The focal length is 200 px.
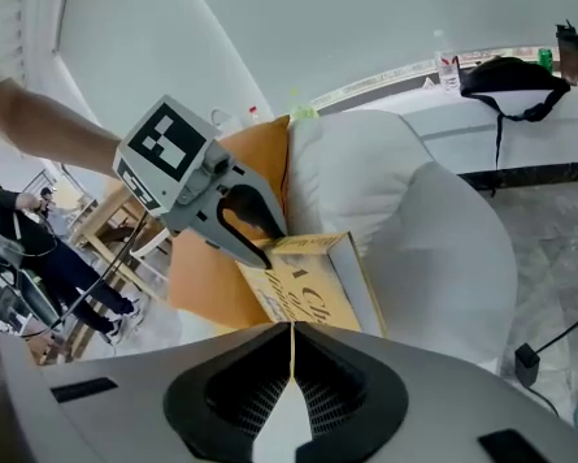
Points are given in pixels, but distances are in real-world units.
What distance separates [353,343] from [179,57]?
1.395 metres

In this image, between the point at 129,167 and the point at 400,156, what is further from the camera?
the point at 400,156

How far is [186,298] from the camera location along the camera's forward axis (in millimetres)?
469

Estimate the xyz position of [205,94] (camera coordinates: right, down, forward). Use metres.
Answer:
(-0.490, -0.784, 0.949)

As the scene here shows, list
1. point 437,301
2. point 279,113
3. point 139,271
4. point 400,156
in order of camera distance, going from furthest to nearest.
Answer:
point 139,271 → point 279,113 → point 400,156 → point 437,301

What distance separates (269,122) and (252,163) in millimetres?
127

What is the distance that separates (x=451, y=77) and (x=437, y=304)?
773 millimetres

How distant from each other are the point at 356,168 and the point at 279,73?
742 millimetres

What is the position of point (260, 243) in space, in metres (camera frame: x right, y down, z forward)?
(-0.038, 0.017, 0.260)

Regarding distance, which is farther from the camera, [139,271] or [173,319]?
[139,271]

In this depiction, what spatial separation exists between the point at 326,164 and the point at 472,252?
307 millimetres

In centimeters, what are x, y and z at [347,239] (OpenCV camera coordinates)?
(4.9, 0.7, 16.0)

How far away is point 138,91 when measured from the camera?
3.371ft

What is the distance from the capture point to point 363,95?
2.444 feet

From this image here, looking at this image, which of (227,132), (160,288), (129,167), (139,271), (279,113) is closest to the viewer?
(129,167)

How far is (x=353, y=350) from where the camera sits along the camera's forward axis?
0.232 feet

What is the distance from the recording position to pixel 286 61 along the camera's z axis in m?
0.687

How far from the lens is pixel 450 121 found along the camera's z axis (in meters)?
0.474

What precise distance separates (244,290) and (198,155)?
299mm

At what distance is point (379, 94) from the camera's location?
2.339 ft

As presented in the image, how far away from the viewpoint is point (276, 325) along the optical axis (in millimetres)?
104

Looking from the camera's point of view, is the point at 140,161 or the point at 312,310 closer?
the point at 140,161

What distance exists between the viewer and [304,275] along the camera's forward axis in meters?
0.192
